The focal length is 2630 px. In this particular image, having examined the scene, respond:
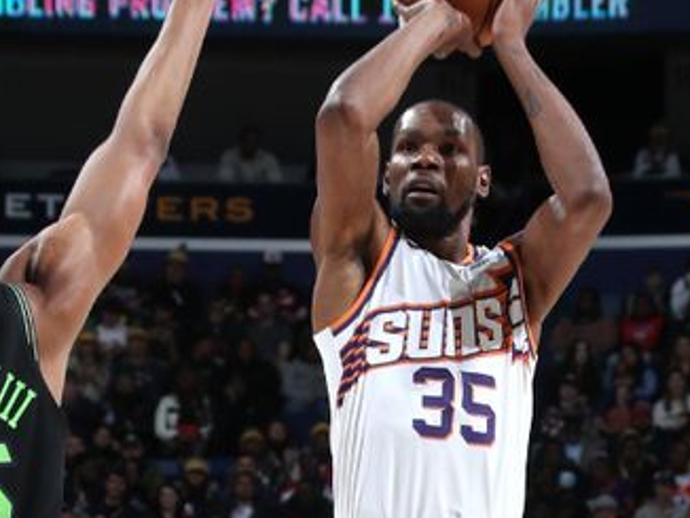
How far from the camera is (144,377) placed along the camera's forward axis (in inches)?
811

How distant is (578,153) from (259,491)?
12148 mm

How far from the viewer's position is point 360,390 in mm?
6638

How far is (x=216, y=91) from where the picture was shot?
26492 millimetres

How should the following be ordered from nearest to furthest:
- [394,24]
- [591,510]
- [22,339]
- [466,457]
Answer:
[22,339]
[466,457]
[591,510]
[394,24]

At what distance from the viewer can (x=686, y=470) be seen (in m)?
18.9

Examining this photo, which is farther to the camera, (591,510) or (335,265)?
(591,510)

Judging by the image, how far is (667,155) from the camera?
24.0 meters

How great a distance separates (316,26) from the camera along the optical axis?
76.8ft

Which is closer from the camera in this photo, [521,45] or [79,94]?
[521,45]

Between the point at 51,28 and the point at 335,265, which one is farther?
the point at 51,28

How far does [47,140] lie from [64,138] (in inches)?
6.7

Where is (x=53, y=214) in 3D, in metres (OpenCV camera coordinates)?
(-2.65, -0.40, 23.98)

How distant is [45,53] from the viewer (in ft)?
86.7

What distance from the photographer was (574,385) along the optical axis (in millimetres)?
20447

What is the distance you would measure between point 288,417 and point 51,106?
6.63 m

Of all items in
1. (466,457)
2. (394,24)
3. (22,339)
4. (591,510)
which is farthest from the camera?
(394,24)

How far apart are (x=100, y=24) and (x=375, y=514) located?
56.6 feet

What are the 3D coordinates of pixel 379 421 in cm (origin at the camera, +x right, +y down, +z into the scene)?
(9, 41, 658)

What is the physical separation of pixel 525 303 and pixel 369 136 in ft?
2.05

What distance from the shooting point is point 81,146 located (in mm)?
26464

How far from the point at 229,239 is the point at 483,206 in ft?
8.34

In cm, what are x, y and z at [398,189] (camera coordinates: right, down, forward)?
(14, -18, 678)
